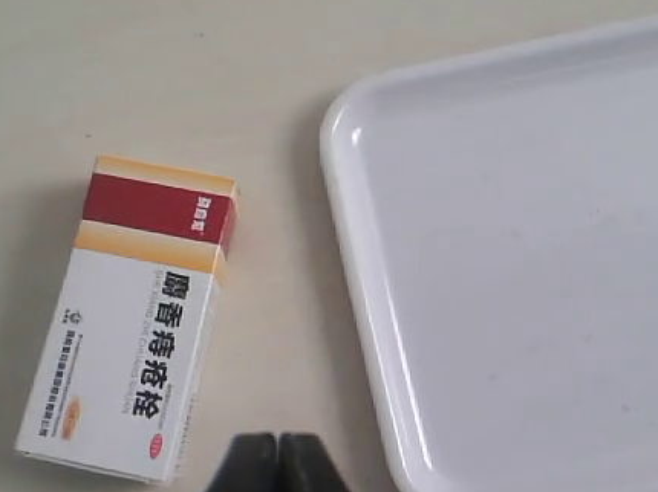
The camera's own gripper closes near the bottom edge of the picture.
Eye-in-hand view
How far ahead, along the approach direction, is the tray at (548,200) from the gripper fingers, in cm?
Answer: Approximately 21.5 cm.
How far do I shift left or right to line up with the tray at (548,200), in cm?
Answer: 11.5 cm to the right.
